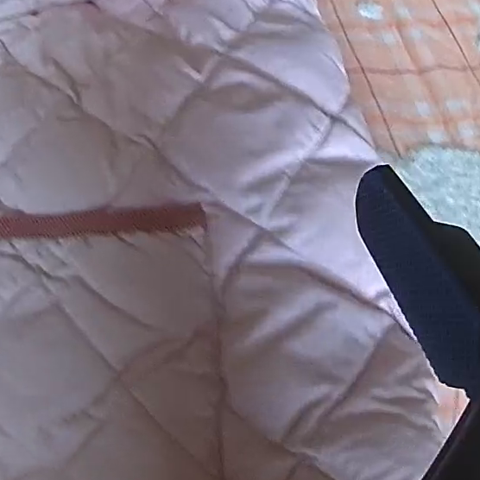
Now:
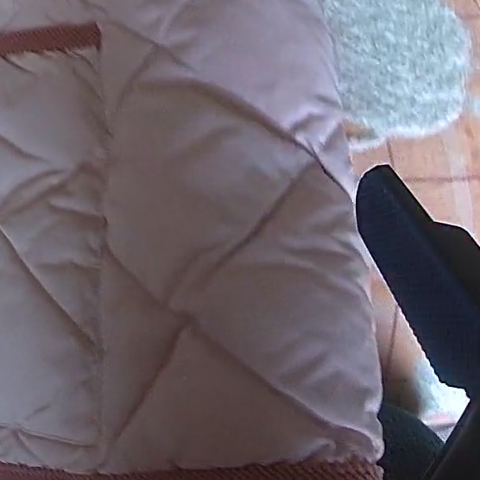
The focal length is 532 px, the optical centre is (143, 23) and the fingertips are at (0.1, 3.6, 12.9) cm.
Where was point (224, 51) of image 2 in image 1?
[320, 234]
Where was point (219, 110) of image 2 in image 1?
[319, 286]
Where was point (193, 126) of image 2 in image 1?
[298, 301]
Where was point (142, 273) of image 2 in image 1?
[260, 422]
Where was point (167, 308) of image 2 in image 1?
[282, 449]
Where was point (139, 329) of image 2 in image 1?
[259, 466]
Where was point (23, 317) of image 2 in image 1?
[154, 461]
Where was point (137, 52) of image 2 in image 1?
[242, 234]
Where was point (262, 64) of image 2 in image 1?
[351, 243]
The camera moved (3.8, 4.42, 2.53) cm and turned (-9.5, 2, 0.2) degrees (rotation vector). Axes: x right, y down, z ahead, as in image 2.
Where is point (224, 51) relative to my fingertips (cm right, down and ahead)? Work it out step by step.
In image 1: (320, 234)
Lens distortion: too large to triangulate
Estimated depth ~ 19.3 cm
Right of the camera = (x - centre x) * depth / focal length = (224 - 143) * 19.3 / 532 = 2.9 cm
Down from the camera = (y - centre y) * depth / focal length = (51 - 23) * 19.3 / 532 = 1.0 cm
Offset = (right, down, depth) - fingertips = (2.9, 1.0, 19.3) - (0.1, 3.6, 12.9) = (2.8, -2.6, 6.4) cm
Is that point where the fingertips would close? no
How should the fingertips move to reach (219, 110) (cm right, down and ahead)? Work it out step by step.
In image 1: (319, 286)
Lens distortion: too large to triangulate
Estimated depth ~ 18.0 cm
Right of the camera = (x - centre x) * depth / focal length = (219 - 143) * 18.0 / 532 = 2.6 cm
Down from the camera = (y - centre y) * depth / focal length = (110 - 23) * 18.0 / 532 = 2.9 cm
Offset = (right, down, depth) - fingertips = (2.6, 2.9, 18.0) - (0.1, 3.6, 12.9) = (2.5, -0.7, 5.1) cm
Is that point where the fingertips would close? no
